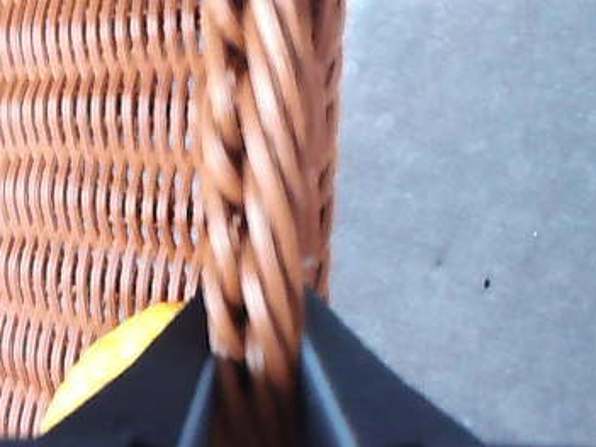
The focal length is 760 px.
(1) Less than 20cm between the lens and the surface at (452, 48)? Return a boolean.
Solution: false
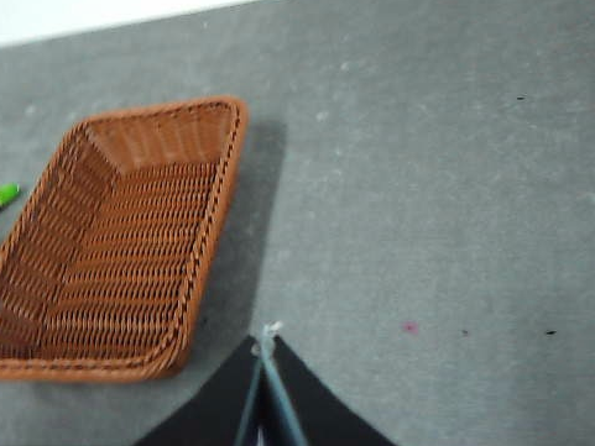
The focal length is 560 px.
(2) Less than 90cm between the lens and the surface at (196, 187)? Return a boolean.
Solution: true
